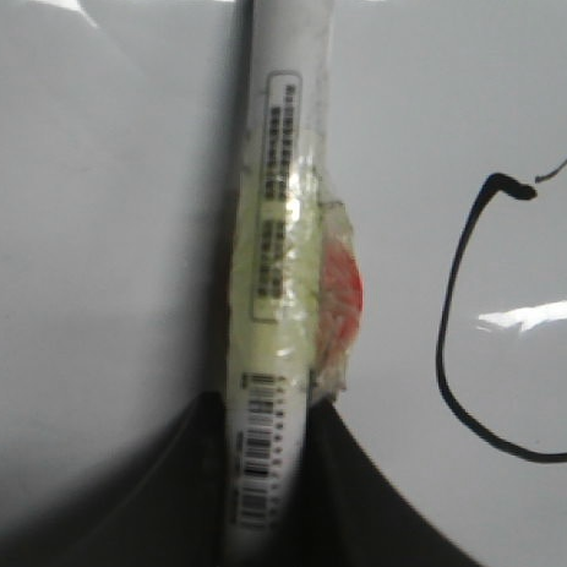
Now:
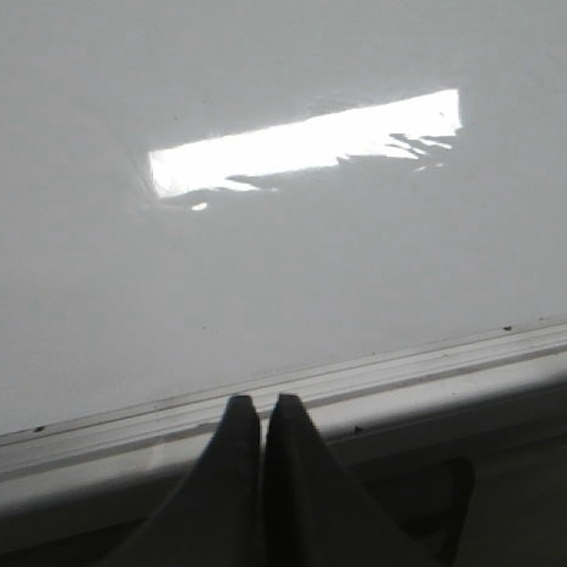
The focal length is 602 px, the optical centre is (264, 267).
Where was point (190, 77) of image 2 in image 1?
out of view
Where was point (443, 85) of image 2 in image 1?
out of view
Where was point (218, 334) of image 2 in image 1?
out of view
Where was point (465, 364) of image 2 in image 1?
out of view
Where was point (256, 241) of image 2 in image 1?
out of view
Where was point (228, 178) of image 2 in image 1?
out of view
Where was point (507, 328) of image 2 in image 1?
out of view
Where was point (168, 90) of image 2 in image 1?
out of view
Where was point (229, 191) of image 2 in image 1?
out of view
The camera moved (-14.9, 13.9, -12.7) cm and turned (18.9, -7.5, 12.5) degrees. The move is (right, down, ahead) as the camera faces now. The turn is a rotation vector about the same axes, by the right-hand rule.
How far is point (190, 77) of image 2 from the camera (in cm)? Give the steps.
Same point in image 1: out of view, so can't triangulate
Depth ≈ 19.3 cm
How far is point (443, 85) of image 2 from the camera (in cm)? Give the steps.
Same point in image 1: out of view, so can't triangulate
Depth ≈ 20.9 cm
